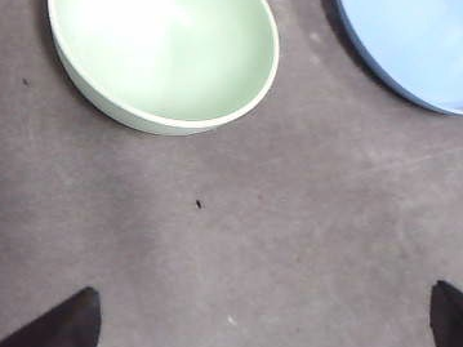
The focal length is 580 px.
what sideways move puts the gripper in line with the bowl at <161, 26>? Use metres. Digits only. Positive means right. -0.071
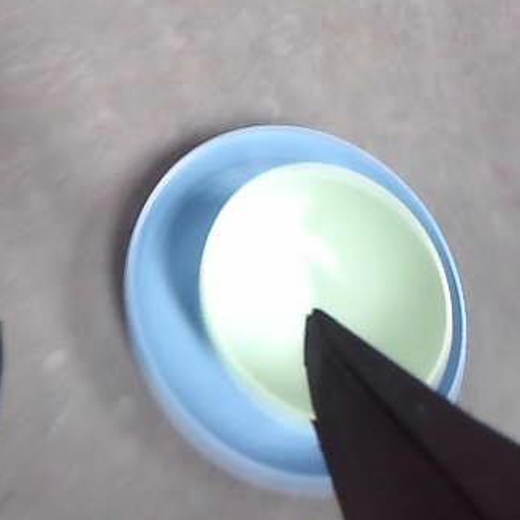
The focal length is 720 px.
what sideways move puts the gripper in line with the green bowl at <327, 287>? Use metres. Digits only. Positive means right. 0.102
